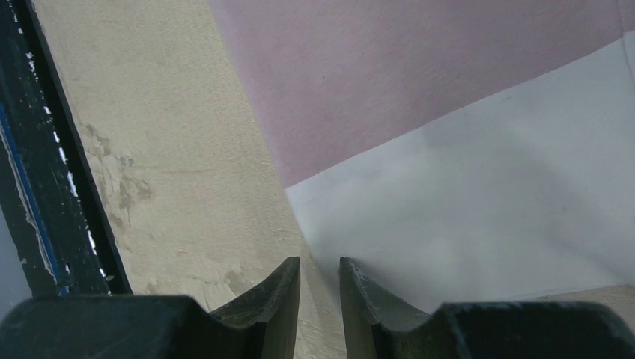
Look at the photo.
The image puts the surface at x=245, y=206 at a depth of 175 millimeters.
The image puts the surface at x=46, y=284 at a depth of 275 millimeters.
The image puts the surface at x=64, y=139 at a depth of 236 millimeters.
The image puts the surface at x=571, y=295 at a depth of 115 millimeters.
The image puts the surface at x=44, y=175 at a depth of 252 millimeters.
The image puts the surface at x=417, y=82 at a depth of 125 millimeters.
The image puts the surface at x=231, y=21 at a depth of 156 millimeters.
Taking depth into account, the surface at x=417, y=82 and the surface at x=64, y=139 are 253 millimeters apart.
